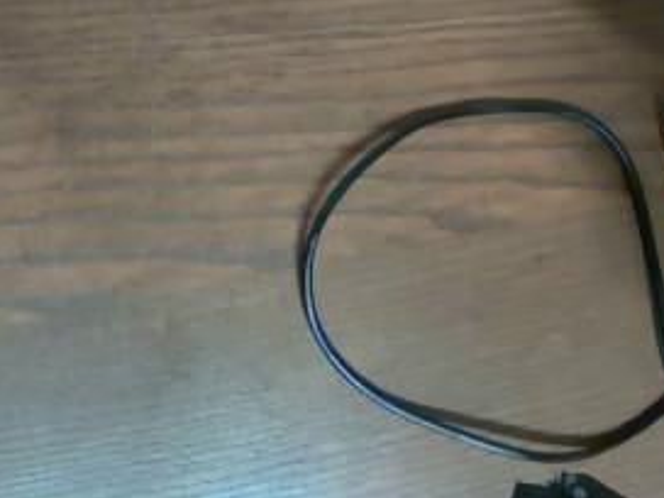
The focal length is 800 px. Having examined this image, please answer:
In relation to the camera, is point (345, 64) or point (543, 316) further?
point (543, 316)

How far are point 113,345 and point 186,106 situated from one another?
101mm

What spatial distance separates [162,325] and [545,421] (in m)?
0.176

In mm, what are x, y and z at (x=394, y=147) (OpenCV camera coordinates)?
(25, -43, 345)

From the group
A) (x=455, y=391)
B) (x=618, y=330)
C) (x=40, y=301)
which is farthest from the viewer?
(x=618, y=330)

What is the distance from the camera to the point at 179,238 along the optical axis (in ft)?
1.043

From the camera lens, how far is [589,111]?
0.372 m

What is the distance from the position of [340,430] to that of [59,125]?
0.171m

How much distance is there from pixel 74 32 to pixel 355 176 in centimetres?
12.9

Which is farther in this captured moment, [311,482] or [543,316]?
[543,316]

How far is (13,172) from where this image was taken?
0.299 meters

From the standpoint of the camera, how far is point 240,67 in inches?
12.80

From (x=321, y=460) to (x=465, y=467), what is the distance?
0.214ft

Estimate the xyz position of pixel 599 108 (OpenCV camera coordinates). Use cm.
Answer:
(11.9, -6.3, 37.3)

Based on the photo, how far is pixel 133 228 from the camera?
0.312m

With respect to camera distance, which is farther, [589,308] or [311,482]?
[589,308]

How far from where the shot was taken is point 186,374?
31.9 cm

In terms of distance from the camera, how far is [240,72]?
325 millimetres

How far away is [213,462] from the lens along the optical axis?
323 millimetres

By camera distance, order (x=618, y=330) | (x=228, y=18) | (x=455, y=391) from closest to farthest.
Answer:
(x=228, y=18), (x=455, y=391), (x=618, y=330)

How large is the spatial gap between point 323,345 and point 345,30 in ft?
0.437

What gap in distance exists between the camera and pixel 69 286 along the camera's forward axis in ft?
1.001

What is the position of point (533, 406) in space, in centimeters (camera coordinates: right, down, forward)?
(8.8, 6.9, 36.4)
